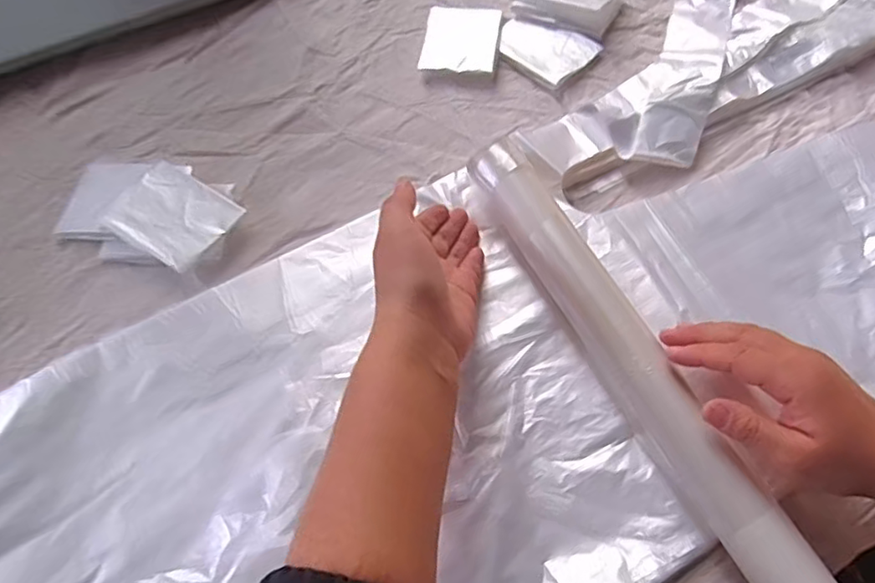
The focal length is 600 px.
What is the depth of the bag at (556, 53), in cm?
51.9
